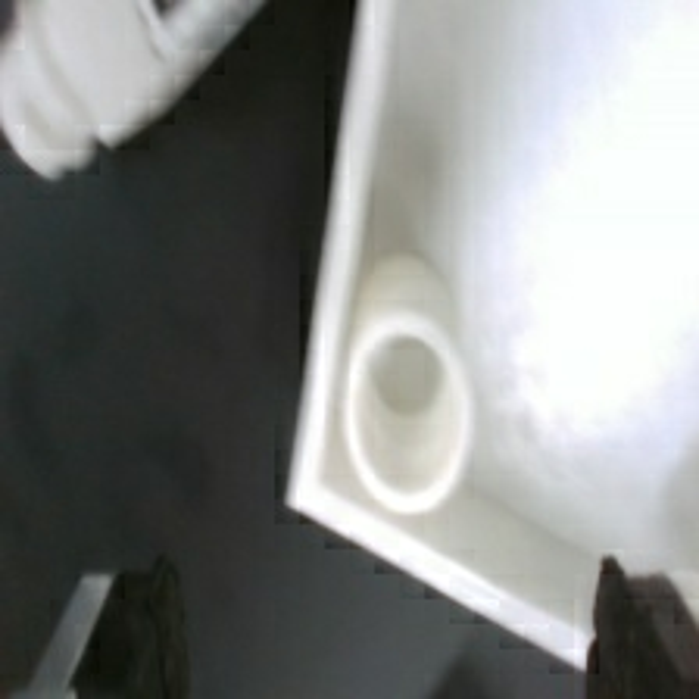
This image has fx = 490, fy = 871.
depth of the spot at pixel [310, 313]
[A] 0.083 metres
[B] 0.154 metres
[B] 0.154 metres
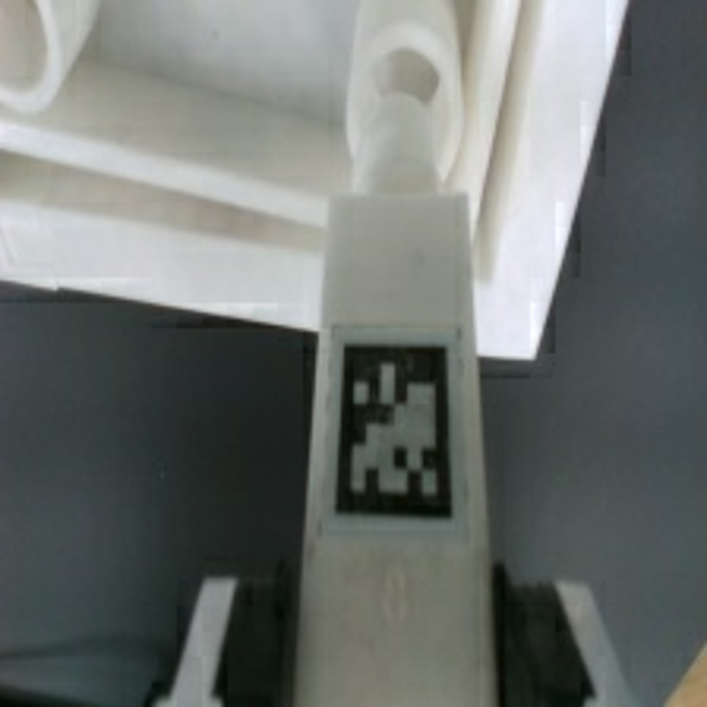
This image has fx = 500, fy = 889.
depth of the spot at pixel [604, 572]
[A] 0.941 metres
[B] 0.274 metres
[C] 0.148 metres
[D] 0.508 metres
[B] 0.274 metres
